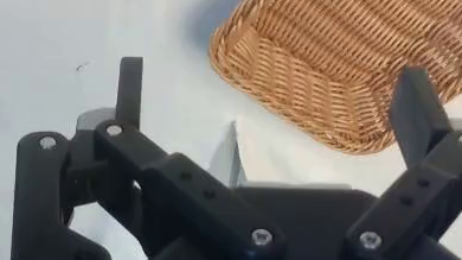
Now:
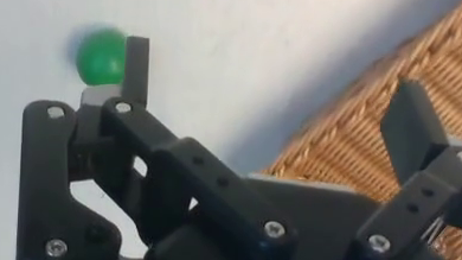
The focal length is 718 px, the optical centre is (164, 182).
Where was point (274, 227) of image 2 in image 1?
moved
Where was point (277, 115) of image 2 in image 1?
out of view
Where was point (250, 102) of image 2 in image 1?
out of view
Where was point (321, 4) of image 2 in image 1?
out of view
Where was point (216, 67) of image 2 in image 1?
out of view
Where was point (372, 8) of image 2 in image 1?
out of view
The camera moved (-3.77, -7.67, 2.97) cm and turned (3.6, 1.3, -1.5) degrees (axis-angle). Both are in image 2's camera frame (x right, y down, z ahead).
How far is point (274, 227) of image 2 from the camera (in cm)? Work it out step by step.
Same point in image 1: it moved, so can't triangulate
Depth ≈ 13.8 cm
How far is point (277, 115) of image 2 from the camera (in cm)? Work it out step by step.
Same point in image 1: out of view, so can't triangulate
Depth ≈ 56.9 cm
